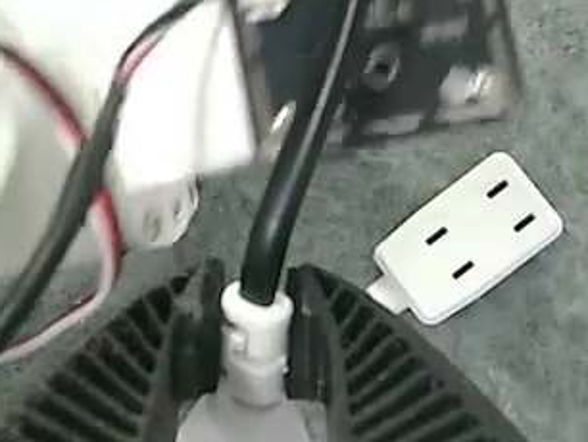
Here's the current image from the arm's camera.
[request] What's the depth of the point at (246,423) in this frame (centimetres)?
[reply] 13.2cm
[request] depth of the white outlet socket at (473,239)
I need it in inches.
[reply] 9.6in
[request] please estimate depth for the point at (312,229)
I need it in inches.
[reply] 10.4in
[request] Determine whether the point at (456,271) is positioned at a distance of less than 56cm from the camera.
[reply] yes
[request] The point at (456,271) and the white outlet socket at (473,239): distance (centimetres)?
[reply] 1.0cm
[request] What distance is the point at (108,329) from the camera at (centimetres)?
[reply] 11.0cm
